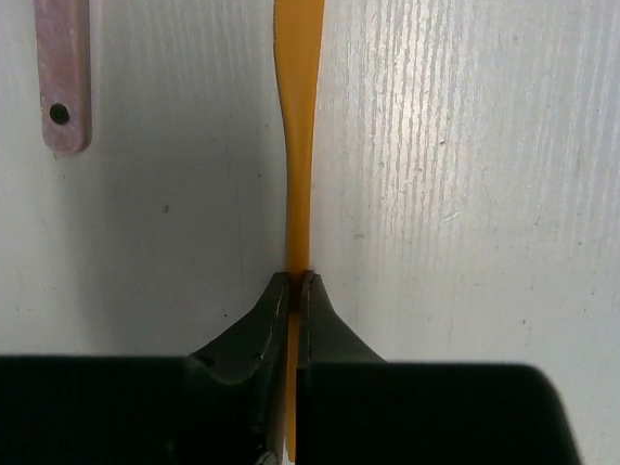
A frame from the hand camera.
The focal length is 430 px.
Measured from the camera, pixel [291, 194] is 6 in away.
Pixel [401, 27] appears at a camera distance of 5 in.
Pixel [328, 143] lies at a distance from pixel [493, 259] of about 3 in.
